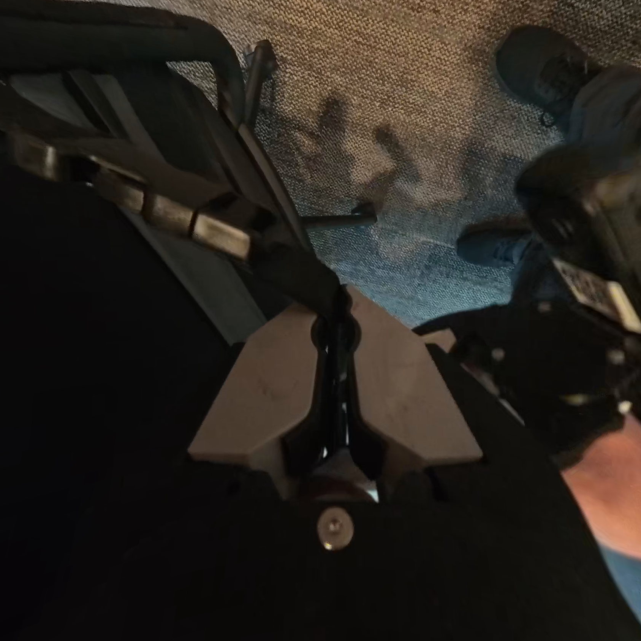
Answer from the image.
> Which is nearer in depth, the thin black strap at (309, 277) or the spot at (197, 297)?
the thin black strap at (309, 277)
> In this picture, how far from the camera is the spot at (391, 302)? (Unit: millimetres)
971 millimetres
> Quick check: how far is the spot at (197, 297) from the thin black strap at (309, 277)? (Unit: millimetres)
213 millimetres
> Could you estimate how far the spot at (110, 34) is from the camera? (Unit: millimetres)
231 millimetres
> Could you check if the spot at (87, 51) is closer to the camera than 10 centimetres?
nope
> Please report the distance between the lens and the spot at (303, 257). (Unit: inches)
4.3 inches
